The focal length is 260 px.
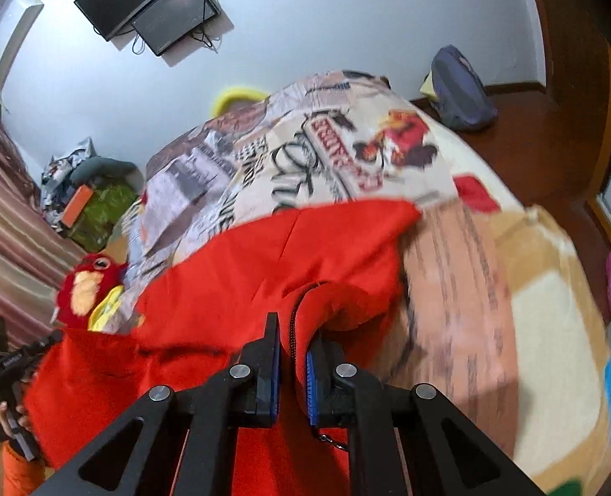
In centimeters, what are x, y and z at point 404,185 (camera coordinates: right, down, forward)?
(14.4, -9.0, 34.4)

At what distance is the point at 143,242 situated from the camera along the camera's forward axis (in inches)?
23.24

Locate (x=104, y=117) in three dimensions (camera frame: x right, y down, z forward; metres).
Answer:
(-1.231, -0.843, 1.084)

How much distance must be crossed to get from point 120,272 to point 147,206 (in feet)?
0.780

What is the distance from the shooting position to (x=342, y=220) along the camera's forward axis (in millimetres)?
302

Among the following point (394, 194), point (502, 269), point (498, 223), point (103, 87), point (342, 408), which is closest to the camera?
point (342, 408)

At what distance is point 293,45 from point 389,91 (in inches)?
31.98

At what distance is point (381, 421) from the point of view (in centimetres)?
5.4

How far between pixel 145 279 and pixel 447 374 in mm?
646

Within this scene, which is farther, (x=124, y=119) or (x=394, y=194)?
(x=124, y=119)

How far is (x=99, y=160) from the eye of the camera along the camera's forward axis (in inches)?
45.76

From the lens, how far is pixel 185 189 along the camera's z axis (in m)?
0.569

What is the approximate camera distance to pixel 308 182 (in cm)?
38.4

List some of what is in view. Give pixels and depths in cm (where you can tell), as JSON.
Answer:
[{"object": "bed", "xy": [554, 299]}, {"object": "red garment", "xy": [220, 274], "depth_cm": 32.3}, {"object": "printed bedspread", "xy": [295, 157], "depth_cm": 46.9}, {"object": "red plush toy", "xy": [86, 286], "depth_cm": 55.1}, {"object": "blue-grey bag", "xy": [462, 94], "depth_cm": 91.9}]

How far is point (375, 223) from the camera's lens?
27.8 centimetres

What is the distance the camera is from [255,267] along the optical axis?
12.24 inches

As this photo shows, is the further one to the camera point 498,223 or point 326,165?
point 326,165

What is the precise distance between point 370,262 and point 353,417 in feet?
0.696
